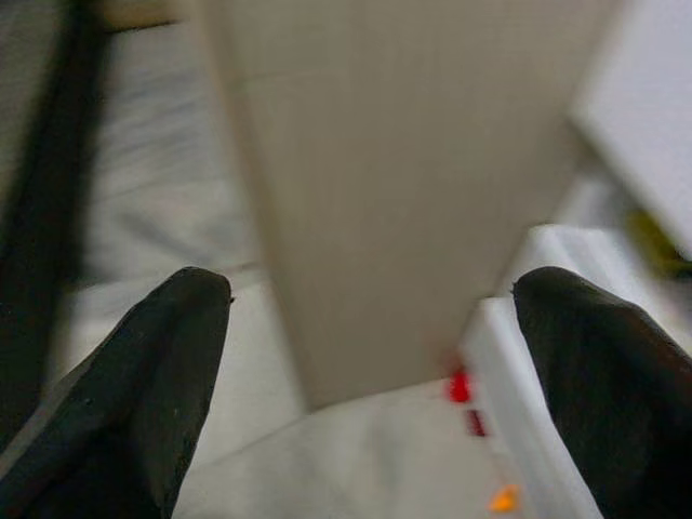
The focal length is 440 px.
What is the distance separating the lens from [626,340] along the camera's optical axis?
6.8cm

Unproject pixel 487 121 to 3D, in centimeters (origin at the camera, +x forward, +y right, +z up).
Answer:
(31.6, 10.1, 9.5)

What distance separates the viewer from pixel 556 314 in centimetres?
8.6

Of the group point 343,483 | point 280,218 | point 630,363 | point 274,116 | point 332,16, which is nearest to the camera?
point 630,363

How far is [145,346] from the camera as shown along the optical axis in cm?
6.7

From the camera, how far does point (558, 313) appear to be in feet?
0.28

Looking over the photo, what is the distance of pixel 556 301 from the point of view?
0.09 metres

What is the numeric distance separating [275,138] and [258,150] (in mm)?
14

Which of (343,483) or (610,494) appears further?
(343,483)

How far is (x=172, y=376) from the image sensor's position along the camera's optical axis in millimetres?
70

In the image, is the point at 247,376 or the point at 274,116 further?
the point at 247,376

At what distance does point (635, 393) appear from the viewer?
6.4 centimetres

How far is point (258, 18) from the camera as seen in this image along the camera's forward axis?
0.23 meters

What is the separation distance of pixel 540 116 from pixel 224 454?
2.374 ft

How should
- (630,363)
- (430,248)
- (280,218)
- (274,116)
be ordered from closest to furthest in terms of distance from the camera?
(630,363), (274,116), (280,218), (430,248)

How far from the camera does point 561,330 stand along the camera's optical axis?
0.276ft

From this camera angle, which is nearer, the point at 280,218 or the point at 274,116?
the point at 274,116

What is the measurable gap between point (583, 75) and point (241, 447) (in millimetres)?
743

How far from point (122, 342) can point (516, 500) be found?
74.7cm

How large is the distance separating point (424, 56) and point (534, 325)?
212 millimetres

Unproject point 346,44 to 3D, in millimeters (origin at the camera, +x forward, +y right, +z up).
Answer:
(246, 1, 117)

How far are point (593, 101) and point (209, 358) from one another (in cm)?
33.2

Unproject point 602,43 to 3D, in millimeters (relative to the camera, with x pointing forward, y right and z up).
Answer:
(283, 164, 135)
